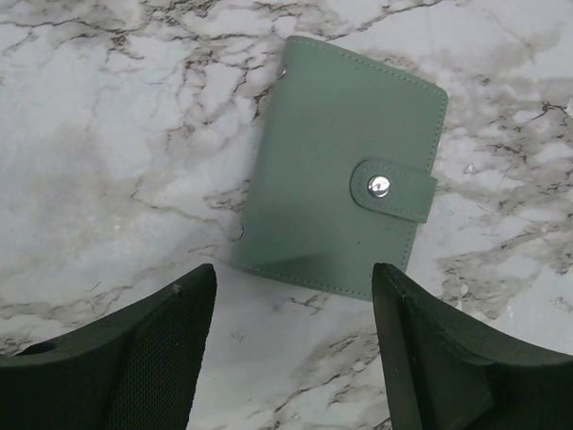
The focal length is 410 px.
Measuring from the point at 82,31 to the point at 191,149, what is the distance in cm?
6.5

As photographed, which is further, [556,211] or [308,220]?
[556,211]

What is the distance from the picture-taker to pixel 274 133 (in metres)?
0.18

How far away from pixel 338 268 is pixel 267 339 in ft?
0.16

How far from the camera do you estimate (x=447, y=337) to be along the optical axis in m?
0.08

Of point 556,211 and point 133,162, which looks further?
point 556,211

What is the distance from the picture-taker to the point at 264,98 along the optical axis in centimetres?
18.7

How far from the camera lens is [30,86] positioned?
0.582 feet

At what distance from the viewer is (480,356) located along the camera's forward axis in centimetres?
6.4

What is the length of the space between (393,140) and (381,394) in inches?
5.00

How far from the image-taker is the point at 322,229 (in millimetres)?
181

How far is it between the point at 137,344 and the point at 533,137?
20.7 centimetres

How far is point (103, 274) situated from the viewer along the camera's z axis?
0.608 feet

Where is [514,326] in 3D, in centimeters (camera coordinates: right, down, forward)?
(12.1, 5.9, 20.8)

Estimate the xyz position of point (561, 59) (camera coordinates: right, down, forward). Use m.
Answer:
(0.141, -0.080, 0.200)

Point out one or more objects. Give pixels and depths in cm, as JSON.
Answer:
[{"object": "closed card holder", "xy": [339, 212], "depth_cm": 18.0}]

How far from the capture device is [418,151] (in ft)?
0.60

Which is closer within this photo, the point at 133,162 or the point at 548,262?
the point at 133,162
